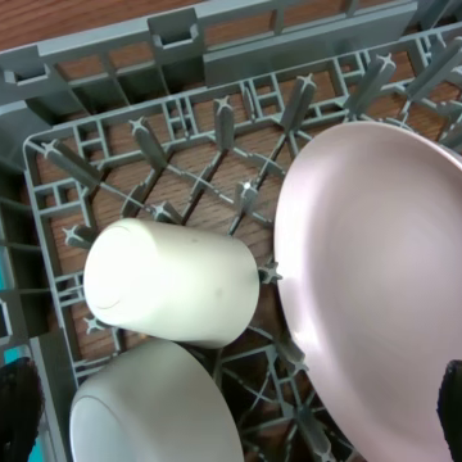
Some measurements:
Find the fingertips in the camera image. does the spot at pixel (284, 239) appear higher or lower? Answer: The spot at pixel (284, 239) is higher in the camera image.
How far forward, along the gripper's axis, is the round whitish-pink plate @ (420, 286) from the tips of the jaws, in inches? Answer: The round whitish-pink plate @ (420, 286) is 4 in ahead.
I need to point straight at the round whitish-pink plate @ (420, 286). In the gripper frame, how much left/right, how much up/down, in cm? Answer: To line the gripper up with the round whitish-pink plate @ (420, 286) in its own frame, it should move 9 cm to the right and 4 cm down.
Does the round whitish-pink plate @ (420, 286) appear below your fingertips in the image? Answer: No.
